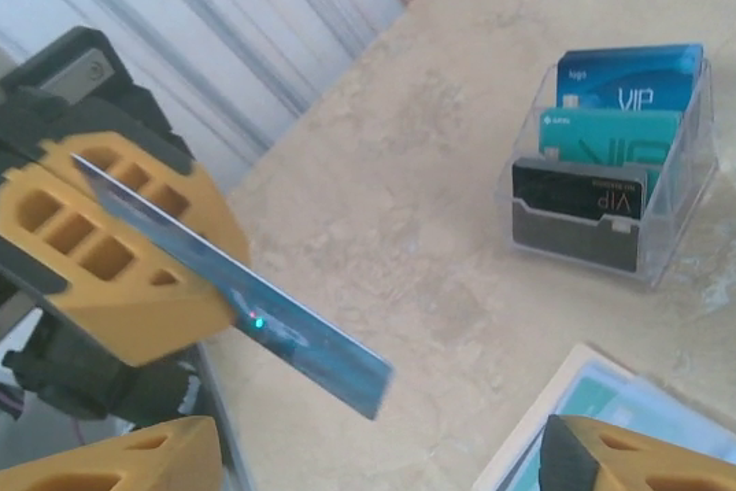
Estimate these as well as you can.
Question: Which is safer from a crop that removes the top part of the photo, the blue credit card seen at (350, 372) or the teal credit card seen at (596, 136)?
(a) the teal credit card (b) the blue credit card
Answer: (b)

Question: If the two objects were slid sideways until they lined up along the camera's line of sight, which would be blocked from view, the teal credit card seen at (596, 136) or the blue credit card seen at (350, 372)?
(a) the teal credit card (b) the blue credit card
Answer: (a)

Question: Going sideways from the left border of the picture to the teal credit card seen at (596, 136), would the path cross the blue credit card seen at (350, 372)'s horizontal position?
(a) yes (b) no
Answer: (a)

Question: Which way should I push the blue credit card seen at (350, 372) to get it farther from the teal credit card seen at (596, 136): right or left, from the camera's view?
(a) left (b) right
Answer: (a)

